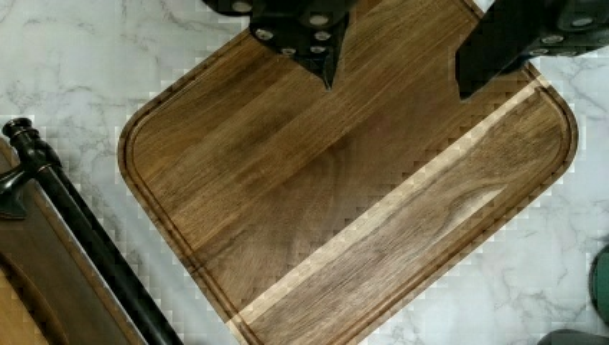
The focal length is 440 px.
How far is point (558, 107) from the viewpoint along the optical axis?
0.452 metres

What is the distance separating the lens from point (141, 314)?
0.358 m

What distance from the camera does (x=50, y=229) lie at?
42.4 cm

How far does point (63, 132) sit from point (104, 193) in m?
0.079

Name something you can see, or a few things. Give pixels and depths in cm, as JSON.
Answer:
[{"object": "dark wooden tray", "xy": [345, 187], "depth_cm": 43.6}, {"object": "handle", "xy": [86, 230], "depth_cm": 36.9}]

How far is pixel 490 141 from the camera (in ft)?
1.457

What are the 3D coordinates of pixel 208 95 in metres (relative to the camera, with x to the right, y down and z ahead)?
(-0.105, -0.074, 0.457)

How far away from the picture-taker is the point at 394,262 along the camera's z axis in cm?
42.4

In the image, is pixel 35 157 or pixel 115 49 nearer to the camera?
pixel 35 157

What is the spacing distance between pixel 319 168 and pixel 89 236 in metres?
0.212

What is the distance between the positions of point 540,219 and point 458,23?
0.703 ft

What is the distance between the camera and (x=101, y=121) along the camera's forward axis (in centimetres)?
46.0

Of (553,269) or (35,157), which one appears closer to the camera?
(35,157)

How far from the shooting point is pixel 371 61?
458mm

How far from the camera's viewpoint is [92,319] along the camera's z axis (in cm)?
38.7

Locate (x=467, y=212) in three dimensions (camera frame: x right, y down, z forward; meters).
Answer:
(0.153, 0.043, 0.435)

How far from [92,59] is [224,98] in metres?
0.150

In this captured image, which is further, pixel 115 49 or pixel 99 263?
pixel 115 49
